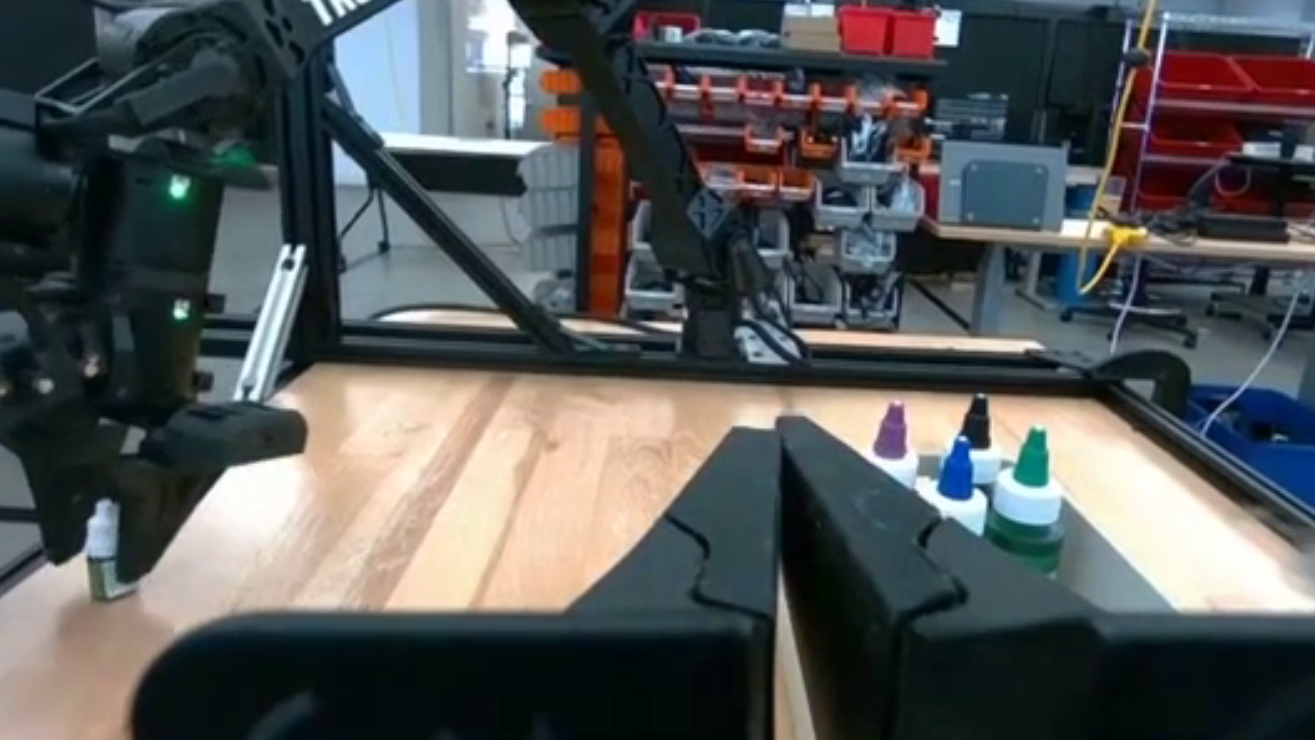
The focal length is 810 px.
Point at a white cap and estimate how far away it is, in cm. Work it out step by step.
Location: (1027, 504)
Opposite edges: (993, 491), (1061, 507)
Apparent span = sqrt((1061 - 993)**2 + (507 - 491)**2) = 70 px
True span ~ 2.9 cm
Depth = focal length * true span / apparent span = 810 * 2.9 / 70 = 33.6 cm
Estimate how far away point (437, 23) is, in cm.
463.6
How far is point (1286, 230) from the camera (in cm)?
249.6
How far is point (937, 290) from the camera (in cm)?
359.8
